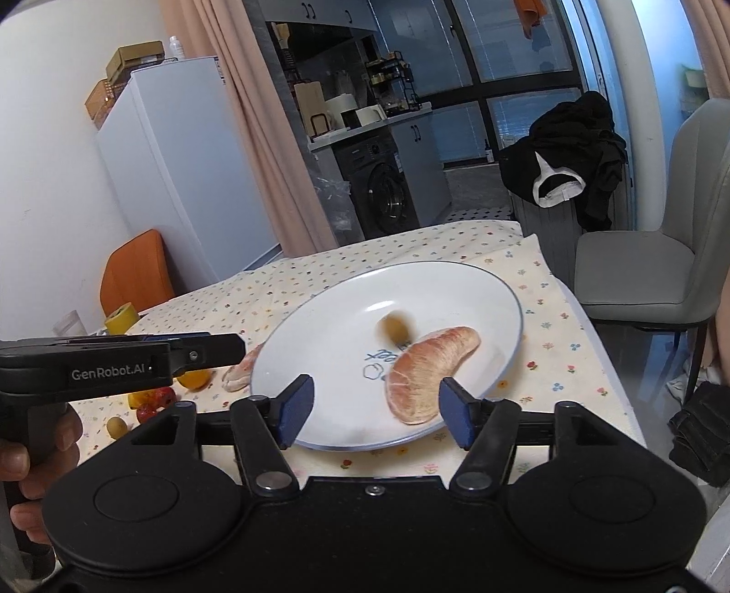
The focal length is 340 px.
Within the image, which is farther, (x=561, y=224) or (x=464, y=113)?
(x=464, y=113)

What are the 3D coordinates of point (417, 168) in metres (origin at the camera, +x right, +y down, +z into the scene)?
(0.296, -0.936, 2.259)

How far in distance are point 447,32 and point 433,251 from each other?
262.0 centimetres

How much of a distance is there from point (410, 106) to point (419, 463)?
2.722m

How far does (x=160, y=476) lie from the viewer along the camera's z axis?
0.162 ft

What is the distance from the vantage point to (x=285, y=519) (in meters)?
0.046

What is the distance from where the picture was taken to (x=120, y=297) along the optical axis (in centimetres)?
114.5

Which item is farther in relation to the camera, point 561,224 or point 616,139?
point 561,224

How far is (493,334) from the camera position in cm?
23.2

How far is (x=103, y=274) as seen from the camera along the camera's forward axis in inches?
44.96

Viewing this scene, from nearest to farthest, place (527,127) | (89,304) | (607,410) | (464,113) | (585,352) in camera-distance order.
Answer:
(607,410) → (585,352) → (89,304) → (527,127) → (464,113)

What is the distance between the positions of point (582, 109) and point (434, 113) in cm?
190.6

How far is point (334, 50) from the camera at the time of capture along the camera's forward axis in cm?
221.7

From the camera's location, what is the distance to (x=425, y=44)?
7.082ft

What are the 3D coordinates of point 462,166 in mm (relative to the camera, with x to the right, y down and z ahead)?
(709, -1107, 2571)

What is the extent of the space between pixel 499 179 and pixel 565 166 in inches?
66.19

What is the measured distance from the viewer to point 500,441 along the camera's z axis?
71mm

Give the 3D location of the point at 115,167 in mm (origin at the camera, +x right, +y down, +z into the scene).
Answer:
(-1085, -562, 1029)

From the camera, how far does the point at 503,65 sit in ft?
6.473

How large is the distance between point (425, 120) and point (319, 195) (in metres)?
1.441

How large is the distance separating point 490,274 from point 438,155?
2.595 metres

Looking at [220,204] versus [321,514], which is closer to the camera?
[321,514]

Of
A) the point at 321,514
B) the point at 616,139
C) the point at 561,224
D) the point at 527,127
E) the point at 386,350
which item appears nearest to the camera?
the point at 321,514
